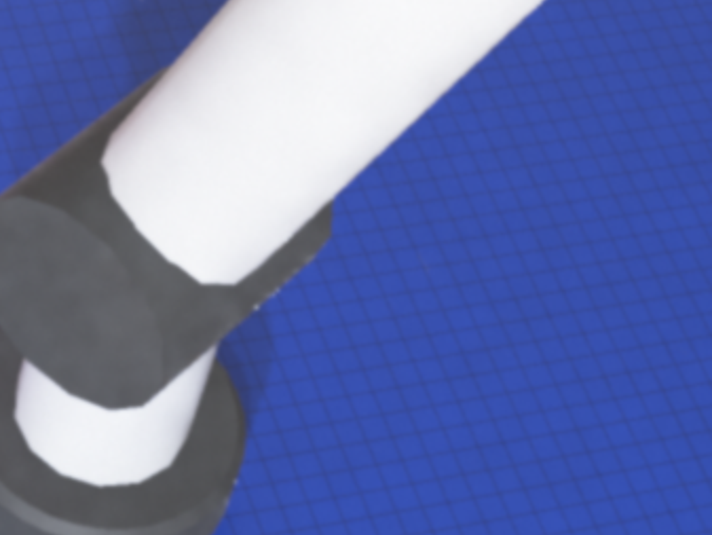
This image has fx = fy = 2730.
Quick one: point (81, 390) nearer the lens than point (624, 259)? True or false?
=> true
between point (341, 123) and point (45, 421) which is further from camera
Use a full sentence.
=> Between point (341, 123) and point (45, 421), the more distant from the lens is point (45, 421).
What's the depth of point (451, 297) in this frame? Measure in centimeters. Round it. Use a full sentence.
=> Point (451, 297) lies at roughly 111 cm from the camera.
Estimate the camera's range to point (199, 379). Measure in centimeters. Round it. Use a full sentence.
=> Relative to the camera, point (199, 379) sits at a depth of 94 cm.
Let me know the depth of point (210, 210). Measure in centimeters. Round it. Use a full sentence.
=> The camera is separated from point (210, 210) by 83 cm.
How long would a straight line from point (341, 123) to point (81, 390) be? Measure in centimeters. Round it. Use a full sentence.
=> Point (341, 123) and point (81, 390) are 17 cm apart.
